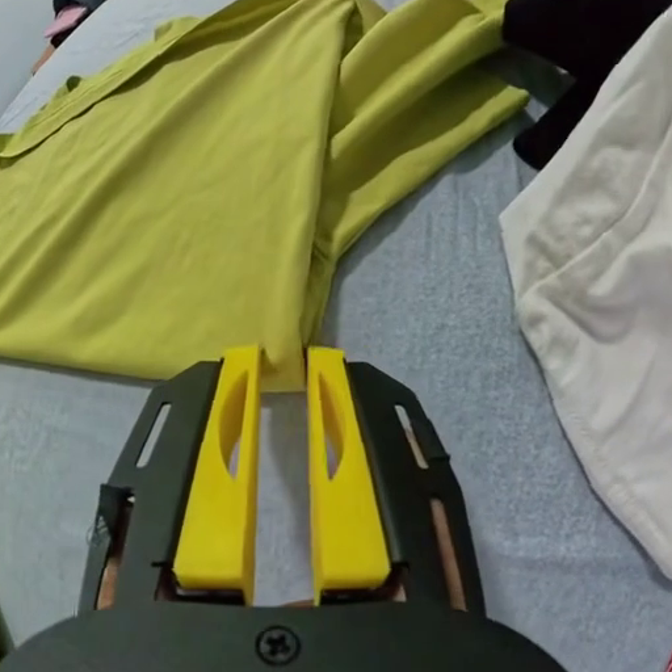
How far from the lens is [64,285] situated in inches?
9.68

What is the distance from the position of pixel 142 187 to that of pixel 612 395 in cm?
31.2

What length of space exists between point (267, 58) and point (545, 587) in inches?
14.39

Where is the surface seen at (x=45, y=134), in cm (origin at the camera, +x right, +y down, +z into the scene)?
(-38.1, -28.8, 35.9)

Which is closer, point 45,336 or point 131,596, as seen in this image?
point 131,596

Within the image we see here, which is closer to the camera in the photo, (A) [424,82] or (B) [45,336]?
(A) [424,82]

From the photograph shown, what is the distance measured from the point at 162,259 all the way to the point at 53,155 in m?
0.30

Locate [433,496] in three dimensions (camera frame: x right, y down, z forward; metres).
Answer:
(0.022, 0.034, 0.075)

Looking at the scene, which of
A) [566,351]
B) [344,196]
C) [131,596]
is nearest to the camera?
[131,596]

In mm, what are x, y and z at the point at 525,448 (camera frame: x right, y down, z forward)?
(79, 44, 137)

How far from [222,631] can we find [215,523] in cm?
2.4

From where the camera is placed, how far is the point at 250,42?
0.815ft

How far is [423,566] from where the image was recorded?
60 mm

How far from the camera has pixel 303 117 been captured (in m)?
0.20

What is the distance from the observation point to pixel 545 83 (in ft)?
0.59

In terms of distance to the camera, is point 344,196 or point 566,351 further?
point 344,196

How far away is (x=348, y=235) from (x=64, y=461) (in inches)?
9.89

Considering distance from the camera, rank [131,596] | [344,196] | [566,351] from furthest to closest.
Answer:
[344,196] → [566,351] → [131,596]

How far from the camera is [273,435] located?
169 mm

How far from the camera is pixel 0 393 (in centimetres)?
25.7

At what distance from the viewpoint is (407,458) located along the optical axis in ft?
0.27

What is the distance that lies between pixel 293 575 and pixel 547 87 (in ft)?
1.00

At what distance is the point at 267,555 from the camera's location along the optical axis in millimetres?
154
